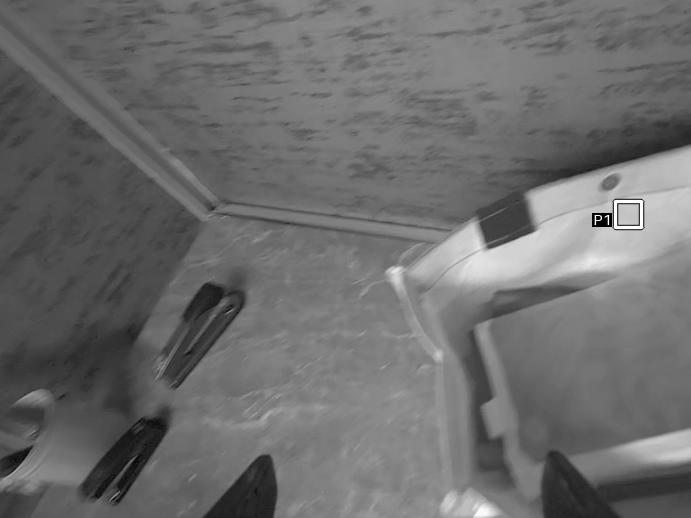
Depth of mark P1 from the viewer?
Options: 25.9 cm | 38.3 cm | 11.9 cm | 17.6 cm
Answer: 25.9 cm
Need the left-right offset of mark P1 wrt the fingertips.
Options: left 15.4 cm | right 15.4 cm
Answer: right 15.4 cm
